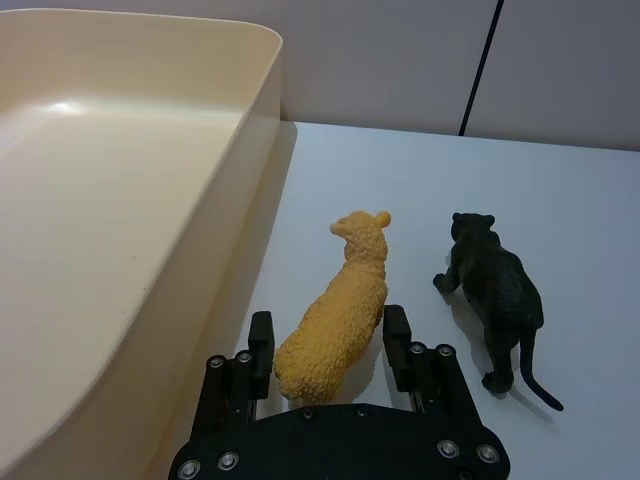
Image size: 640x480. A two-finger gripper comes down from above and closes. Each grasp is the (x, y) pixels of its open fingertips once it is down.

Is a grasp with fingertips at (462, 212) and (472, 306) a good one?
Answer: No

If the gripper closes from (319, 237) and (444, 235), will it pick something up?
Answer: No

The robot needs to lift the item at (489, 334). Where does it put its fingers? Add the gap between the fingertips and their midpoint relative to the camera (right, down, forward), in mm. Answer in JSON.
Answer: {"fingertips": [[412, 279], [561, 325]], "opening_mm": 71, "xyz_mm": [81, 30, 192]}

